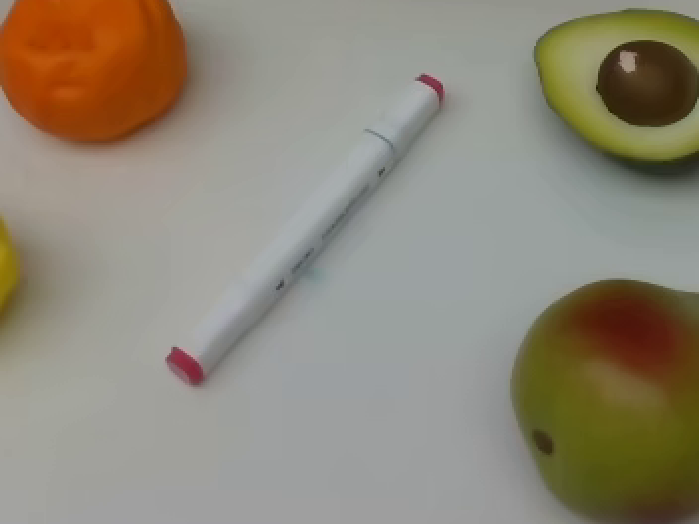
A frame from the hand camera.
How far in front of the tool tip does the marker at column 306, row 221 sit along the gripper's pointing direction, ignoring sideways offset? 28.5 centimeters.
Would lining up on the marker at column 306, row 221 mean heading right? No.
